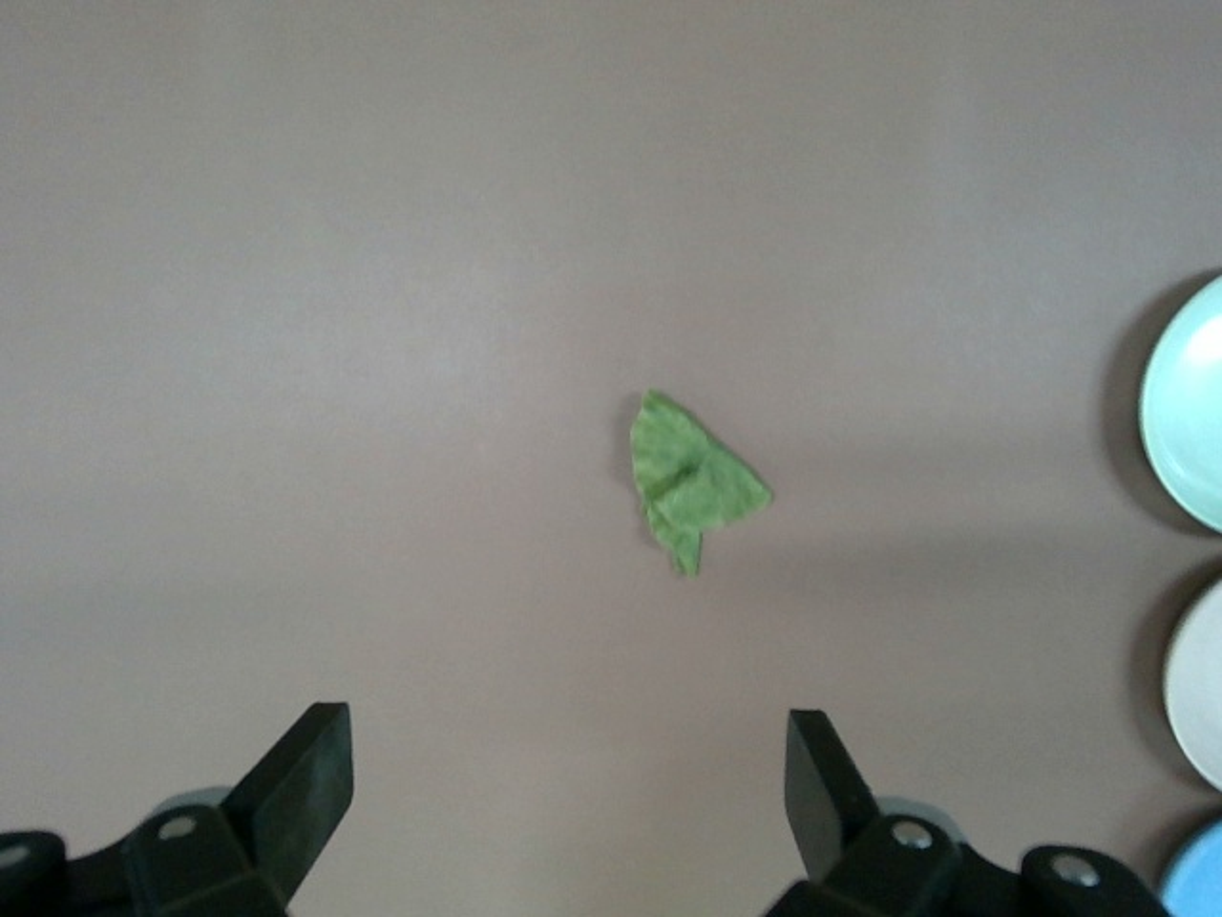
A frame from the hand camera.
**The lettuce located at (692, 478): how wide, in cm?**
Best guess: 9.8 cm.

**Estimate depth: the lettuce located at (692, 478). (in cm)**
The depth is 54.9 cm.

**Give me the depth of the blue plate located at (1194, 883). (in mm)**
Its depth is about 564 mm.

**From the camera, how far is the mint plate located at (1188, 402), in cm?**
52.9 cm from the camera.

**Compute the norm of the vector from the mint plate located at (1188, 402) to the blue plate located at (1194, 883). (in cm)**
Around 36.8 cm, point to point.

